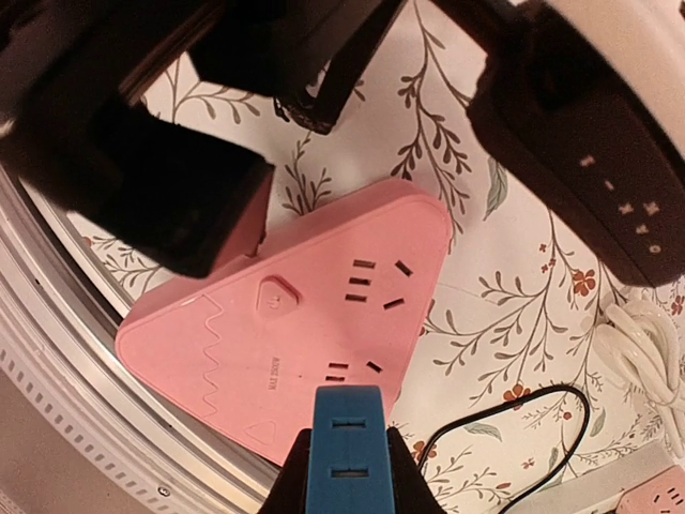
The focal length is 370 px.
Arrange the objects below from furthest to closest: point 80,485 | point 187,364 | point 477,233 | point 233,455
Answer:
point 80,485, point 233,455, point 477,233, point 187,364

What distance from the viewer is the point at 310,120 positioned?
5.26 inches

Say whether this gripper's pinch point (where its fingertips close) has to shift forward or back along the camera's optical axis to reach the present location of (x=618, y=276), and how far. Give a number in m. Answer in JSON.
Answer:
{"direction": "back", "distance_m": 0.043}

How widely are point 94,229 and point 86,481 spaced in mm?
249

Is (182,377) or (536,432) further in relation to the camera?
(536,432)

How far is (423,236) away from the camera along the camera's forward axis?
0.121 m

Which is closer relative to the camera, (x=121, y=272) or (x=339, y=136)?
(x=339, y=136)

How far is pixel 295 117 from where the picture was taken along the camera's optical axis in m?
0.136

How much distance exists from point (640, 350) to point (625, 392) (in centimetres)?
7.8

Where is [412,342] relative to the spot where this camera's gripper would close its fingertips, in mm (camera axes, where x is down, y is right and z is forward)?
(-20, 25, 42)

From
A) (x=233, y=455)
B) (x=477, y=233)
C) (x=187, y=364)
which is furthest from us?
(x=233, y=455)

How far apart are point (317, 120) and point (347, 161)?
0.071ft

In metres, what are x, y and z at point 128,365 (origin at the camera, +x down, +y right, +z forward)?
(0.043, -0.083, 0.120)

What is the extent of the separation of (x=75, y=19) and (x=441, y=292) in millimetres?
160

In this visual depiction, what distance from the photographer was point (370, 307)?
0.128 m

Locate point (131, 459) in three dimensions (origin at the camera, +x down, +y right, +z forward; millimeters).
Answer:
(150, -156, 207)

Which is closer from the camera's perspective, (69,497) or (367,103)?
(367,103)

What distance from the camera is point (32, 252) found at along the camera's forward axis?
0.535 ft

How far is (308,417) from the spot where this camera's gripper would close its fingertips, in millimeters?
47

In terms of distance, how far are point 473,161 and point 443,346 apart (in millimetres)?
88

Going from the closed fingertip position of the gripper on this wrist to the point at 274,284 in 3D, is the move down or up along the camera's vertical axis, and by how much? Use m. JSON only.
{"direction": "up", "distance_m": 0.043}

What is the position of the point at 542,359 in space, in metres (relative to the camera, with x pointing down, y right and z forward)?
(0.056, 0.106, 0.171)

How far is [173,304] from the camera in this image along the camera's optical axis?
0.381 ft

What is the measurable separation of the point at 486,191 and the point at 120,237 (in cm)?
14.0

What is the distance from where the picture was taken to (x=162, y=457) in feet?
0.669

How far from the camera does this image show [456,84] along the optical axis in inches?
5.25

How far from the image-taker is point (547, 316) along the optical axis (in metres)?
0.163
